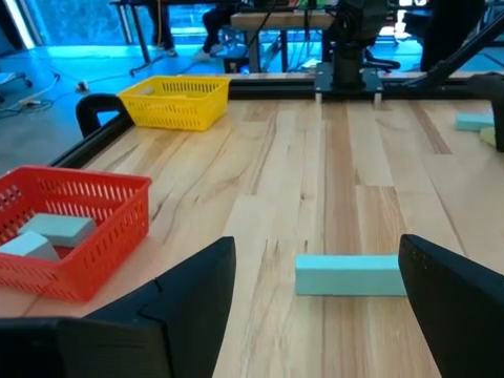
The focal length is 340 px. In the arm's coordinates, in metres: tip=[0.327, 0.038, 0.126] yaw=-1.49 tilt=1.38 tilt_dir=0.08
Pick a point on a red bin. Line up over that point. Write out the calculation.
Red bin: pixel (36, 189)
Spot straight below the gripper: below the image
Error right in the image ≈ -0.267 m
Error up in the image ≈ 0.212 m
Image right, in the arm's axes = (cos(yaw), sin(yaw)) = (cos(-1.49), sin(-1.49)) = (0.081, -0.997)
Image up, in the arm's axes = (-sin(yaw), cos(yaw)) = (0.997, 0.081)
Move = error right × image right + error up × image up = -0.267 × (0.081, -0.997) + 0.212 × (0.997, 0.081) = (0.190, 0.283) m
Target = tip + move = (0.327, 0.038) + (0.190, 0.283) = (0.517, 0.321) m
Length of the move = √(0.190² + 0.283²) = 0.341 m
Lined up before moving (within 0.02 m)? 0.341 ≥ 0.02, so no
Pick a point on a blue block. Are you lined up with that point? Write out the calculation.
Blue block: pixel (353, 276)
Spot straight below the gripper: below the image
Error right in the image ≈ 0.036 m
Error up in the image ≈ 0.101 m
Image right, in the arm's axes = (cos(yaw), sin(yaw)) = (cos(-1.49), sin(-1.49)) = (0.081, -0.997)
Image up, in the arm's axes = (-sin(yaw), cos(yaw)) = (0.997, 0.081)
Move = error right × image right + error up × image up = 0.036 × (0.081, -0.997) + 0.101 × (0.997, 0.081) = (0.104, -0.028) m
Target = tip + move = (0.327, 0.038) + (0.104, -0.028) = (0.431, 0.010) m
Length of the move = √(0.104² + (-0.028)²) = 0.108 m
Lined up (within 0.02 m)? 0.108 ≥ 0.02, so no
